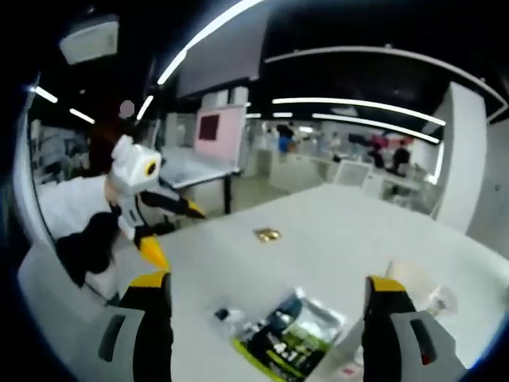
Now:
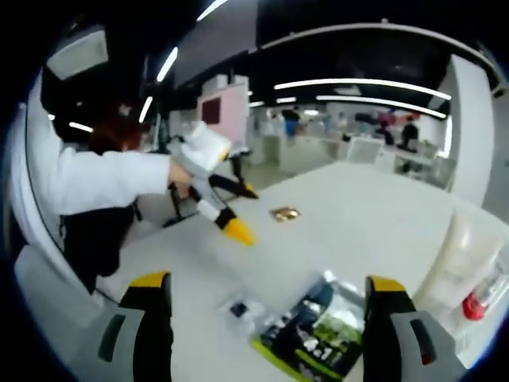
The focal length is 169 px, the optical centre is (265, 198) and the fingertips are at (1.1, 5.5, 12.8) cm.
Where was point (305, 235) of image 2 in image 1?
[283, 254]
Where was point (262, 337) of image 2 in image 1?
[240, 339]
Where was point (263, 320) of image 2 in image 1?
[242, 324]
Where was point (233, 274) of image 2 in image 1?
[218, 285]
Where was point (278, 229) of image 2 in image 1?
[260, 248]
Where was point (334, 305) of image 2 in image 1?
[302, 317]
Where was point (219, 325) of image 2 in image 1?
[204, 326]
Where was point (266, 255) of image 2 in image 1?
[247, 270]
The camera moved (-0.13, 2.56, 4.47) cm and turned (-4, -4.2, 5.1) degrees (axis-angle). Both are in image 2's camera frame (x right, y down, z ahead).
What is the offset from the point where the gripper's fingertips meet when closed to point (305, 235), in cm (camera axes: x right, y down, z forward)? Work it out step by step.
Match in image 1: (283, 254)
Lens distortion: small
Corrected for the turn = (283, 254) rotated by (4, 4.2, -5.1) degrees = (300, 239)
Shift in x = 300 - 305 = -5 px, too small to triangulate
Estimated depth ~ 34.3 cm
Right of the camera ~ 8.4 cm
Down from the camera ~ 7.7 cm
Offset = (right, down, depth) - fingertips = (8.4, 7.7, 34.3) - (1.1, 5.5, 12.8) = (7.3, 2.2, 21.5) cm
Would closing now pinch that exact spot? no
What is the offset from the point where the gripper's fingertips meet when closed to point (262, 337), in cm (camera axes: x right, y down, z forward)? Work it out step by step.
Match in image 1: (240, 339)
Lens distortion: too large to triangulate
Estimated depth ~ 15.1 cm
Right of the camera ~ -0.4 cm
Down from the camera ~ 16.7 cm
Offset = (right, down, depth) - fingertips = (-0.4, 16.7, 15.1) - (1.1, 5.5, 12.8) = (-1.5, 11.2, 2.3) cm
Would closing now pinch that exact spot? no
